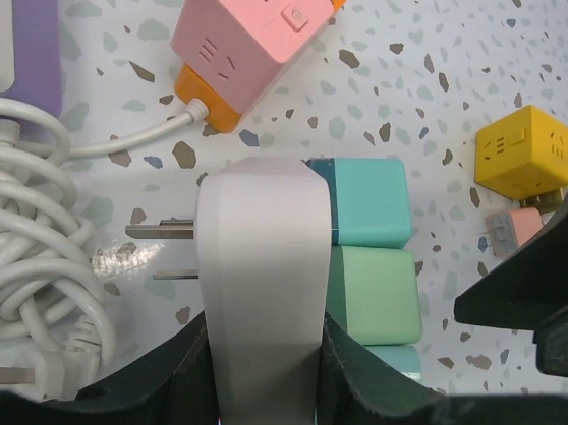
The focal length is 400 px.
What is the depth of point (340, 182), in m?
0.172
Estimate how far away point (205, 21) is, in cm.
19.9
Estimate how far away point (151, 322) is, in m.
0.233
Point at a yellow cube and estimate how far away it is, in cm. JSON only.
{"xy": [524, 149], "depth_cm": 34.0}
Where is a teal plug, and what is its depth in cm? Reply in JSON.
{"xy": [368, 190], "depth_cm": 17.1}
